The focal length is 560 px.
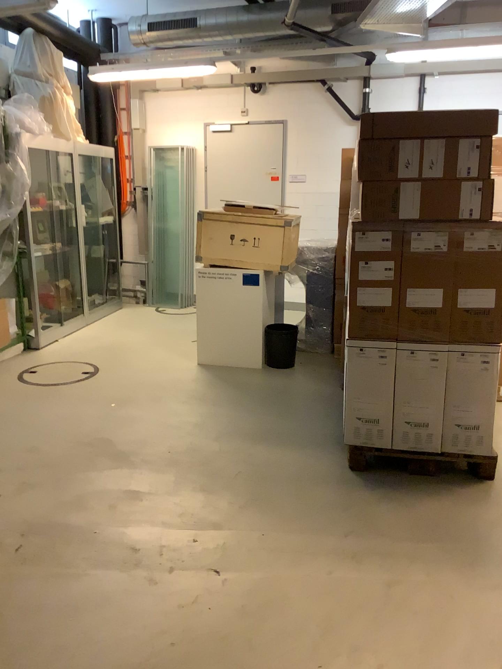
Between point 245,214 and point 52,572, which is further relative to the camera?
point 245,214

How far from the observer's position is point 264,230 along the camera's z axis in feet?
15.6

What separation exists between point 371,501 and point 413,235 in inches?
53.8

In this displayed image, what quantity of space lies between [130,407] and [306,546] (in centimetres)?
192

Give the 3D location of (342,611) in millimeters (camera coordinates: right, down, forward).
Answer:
(349, 1072, 2098)

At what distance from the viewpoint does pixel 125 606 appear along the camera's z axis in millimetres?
2113

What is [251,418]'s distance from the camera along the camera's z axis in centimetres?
383

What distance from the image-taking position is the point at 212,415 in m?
3.87

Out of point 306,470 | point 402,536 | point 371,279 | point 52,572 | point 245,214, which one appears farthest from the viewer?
point 245,214

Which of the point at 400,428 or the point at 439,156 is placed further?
the point at 400,428

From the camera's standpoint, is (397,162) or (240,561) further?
(397,162)

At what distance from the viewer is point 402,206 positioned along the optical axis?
282cm

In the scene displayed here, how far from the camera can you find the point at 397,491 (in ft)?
9.52

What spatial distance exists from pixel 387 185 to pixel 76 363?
3.24 m

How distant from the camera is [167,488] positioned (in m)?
2.93

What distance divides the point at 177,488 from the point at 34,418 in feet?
4.61

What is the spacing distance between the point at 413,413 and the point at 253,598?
1.36m

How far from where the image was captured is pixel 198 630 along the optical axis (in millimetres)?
2006

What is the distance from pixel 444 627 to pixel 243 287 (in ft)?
10.6

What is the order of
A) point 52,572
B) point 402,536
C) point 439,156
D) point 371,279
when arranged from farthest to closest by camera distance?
point 371,279, point 439,156, point 402,536, point 52,572

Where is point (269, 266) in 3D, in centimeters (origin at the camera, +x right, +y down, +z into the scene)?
(17, -52, 478)

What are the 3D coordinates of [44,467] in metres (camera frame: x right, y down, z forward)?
(-1.15, 0.79, 3.12)

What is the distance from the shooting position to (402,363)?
295 centimetres
